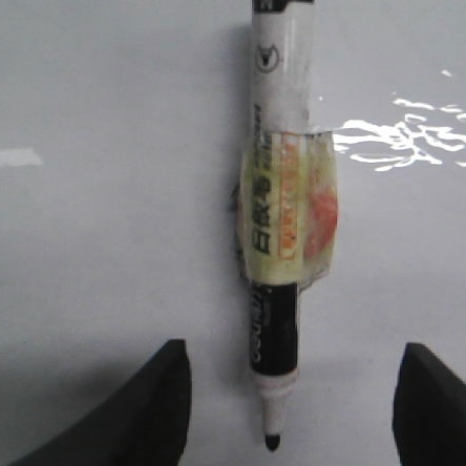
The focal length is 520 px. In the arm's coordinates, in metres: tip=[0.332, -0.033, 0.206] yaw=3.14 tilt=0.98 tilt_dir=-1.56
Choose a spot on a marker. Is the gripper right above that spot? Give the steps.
Marker: pixel (281, 21)
Going straight down, the gripper lands at: (288, 458)
Gap right in the picture ≈ -0.005 m
Gap up in the picture ≈ 0.068 m
Picture right, in the arm's axes = (cos(yaw), sin(yaw)) = (cos(3.14), sin(3.14)) = (-1.000, 0.002)
Picture up, in the arm's axes = (-sin(yaw), cos(yaw)) = (-0.002, -1.000)
Move = gap right × picture right + gap up × picture up = -0.005 × (-1.000, 0.002) + 0.068 × (-0.002, -1.000) = (0.005, -0.068) m
New position = tip + move = (0.332, -0.033) + (0.005, -0.068) = (0.337, -0.101) m
Distance to move = √(0.005² + (-0.068)²) = 0.068 m
Lined up (within 0.02 m)? 0.068 ≥ 0.02, so no
